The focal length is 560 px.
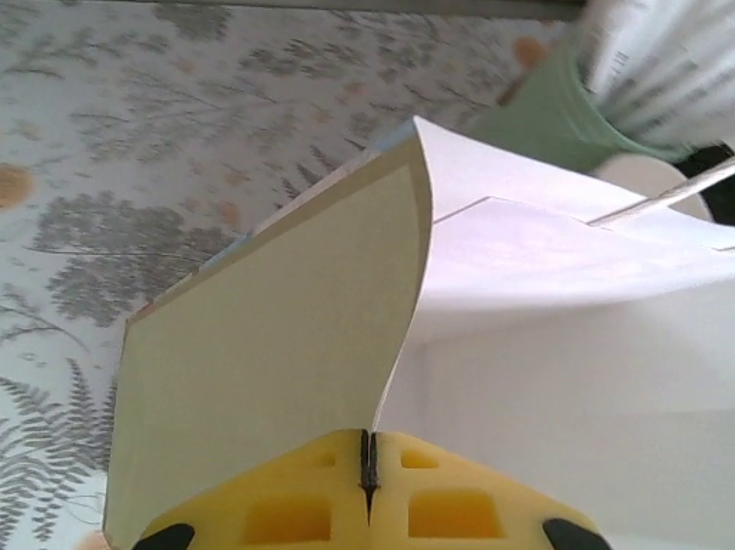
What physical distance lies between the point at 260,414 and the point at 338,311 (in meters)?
0.041

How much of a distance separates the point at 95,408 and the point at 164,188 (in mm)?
151

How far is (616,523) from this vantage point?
0.794 feet

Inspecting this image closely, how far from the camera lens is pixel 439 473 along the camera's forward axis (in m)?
0.076

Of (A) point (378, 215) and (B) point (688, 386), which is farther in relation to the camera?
(B) point (688, 386)

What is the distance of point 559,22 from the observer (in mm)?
561

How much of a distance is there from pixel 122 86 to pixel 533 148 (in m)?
0.291

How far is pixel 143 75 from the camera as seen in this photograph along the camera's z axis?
39.8 centimetres

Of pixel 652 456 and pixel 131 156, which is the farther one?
pixel 131 156

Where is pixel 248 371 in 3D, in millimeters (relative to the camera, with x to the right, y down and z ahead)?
(-32, 26, 148)

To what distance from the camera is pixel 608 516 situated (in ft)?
0.803

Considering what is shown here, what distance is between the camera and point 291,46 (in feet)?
1.462

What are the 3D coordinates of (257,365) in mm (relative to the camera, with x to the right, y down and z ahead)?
(-28, 23, 144)

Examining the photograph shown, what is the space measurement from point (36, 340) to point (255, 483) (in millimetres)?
319

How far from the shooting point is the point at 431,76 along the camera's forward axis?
486mm

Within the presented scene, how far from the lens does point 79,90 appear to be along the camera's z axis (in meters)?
0.379

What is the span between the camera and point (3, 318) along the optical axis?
1.084ft

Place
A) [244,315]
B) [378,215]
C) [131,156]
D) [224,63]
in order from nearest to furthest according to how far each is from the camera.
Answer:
[378,215] < [244,315] < [131,156] < [224,63]

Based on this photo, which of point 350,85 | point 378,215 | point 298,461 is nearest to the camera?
point 298,461

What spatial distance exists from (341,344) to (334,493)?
0.044 m

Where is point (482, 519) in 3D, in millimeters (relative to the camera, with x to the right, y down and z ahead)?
(14, 31, 71)

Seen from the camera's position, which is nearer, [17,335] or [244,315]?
[244,315]

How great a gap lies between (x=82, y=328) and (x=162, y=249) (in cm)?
7.0
